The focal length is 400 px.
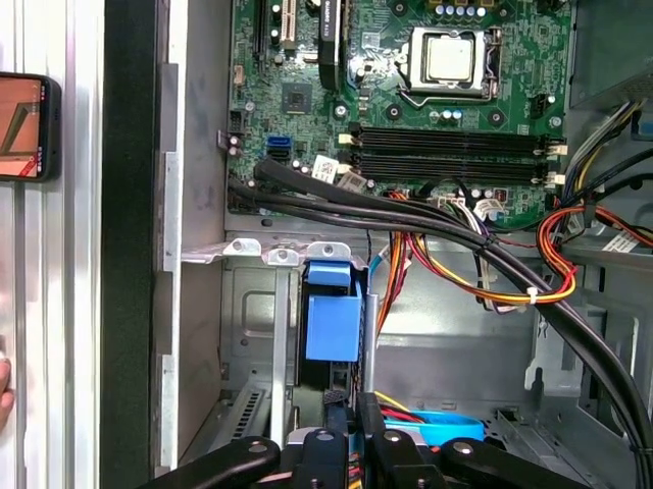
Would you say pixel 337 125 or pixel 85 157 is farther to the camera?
pixel 85 157

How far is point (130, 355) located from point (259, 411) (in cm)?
15.3

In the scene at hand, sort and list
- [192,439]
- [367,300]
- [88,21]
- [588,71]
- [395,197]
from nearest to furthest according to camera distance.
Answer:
[367,300], [192,439], [395,197], [588,71], [88,21]

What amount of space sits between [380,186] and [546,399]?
0.680 feet

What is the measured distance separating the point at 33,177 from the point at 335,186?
0.242 meters

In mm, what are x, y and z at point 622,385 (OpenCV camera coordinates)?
(145, 67, 196)

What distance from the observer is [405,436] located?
108 millimetres

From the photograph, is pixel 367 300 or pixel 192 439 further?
pixel 192 439

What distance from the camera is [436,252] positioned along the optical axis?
0.320 m

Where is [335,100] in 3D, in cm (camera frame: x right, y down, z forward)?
(0.6, -11.0, 29.6)

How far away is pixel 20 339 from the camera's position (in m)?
0.329

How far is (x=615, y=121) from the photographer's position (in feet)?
0.926

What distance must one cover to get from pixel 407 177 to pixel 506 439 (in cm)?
20.2

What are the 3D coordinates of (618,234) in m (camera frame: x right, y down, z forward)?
(0.191, -0.010, 0.261)

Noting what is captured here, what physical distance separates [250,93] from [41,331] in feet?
0.846

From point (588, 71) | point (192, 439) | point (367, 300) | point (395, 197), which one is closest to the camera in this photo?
point (367, 300)

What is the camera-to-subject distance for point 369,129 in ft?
0.959

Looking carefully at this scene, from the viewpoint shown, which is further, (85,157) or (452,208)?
(85,157)

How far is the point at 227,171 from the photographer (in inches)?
11.78

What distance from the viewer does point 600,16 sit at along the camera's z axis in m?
0.277

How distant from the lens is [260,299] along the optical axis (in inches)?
12.55

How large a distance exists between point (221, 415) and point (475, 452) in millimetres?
216

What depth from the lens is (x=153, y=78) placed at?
141mm
